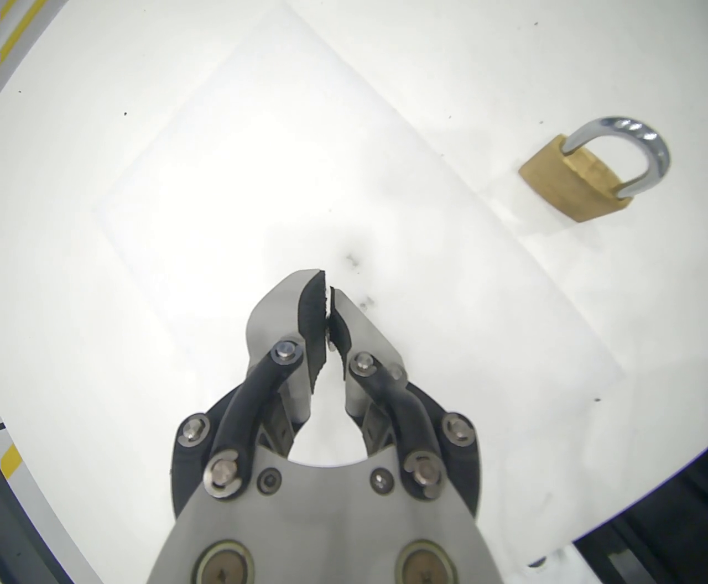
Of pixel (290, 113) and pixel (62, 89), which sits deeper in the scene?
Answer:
pixel (62, 89)
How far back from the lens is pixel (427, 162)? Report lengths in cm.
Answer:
15.3
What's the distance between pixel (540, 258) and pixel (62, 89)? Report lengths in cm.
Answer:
38.9
